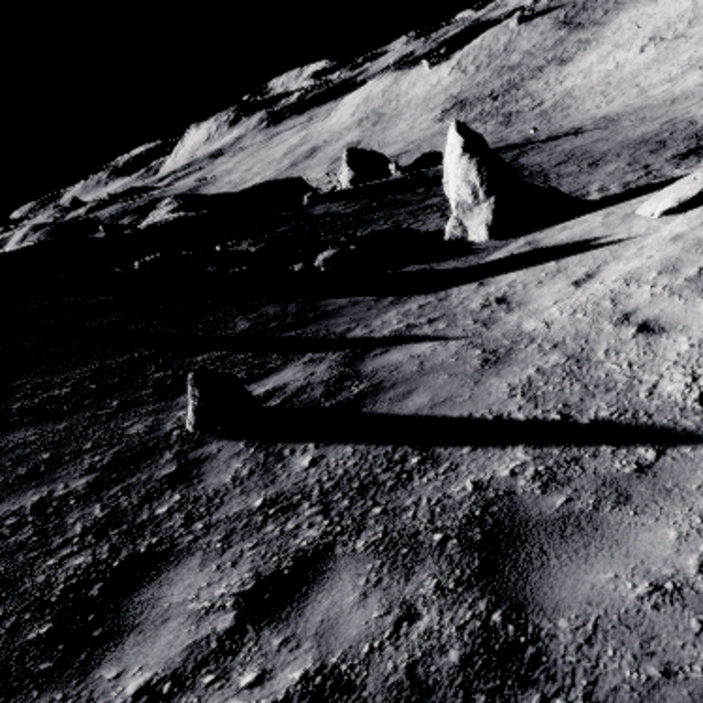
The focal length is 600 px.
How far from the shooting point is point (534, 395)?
4.74 metres

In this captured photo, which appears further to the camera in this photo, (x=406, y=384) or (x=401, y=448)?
(x=406, y=384)

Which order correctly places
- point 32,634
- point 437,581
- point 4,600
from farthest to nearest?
point 4,600 → point 32,634 → point 437,581

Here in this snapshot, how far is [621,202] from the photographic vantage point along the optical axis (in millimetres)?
12697

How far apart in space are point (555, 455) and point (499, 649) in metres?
1.68

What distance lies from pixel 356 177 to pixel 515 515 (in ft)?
138

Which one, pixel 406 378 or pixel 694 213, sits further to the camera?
pixel 694 213

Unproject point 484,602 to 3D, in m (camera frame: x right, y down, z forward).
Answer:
(0.61, 1.16, 2.62)

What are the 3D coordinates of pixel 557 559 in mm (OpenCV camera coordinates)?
(1006, 1018, 2788)

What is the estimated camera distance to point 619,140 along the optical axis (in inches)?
1156

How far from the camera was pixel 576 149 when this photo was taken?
30187 mm

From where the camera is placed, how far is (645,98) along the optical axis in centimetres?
4480

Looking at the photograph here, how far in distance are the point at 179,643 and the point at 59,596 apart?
103 centimetres

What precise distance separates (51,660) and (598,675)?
8.39ft

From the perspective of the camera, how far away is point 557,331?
19.9 feet

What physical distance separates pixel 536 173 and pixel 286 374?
2239 centimetres

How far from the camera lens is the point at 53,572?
3.66 m

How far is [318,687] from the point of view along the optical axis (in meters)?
2.37

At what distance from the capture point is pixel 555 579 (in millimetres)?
2653

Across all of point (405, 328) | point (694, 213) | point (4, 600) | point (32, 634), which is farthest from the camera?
point (694, 213)

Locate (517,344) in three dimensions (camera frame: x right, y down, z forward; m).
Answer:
(1.69, -0.04, 6.06)

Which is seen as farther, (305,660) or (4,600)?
(4,600)

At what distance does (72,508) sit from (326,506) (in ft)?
6.71
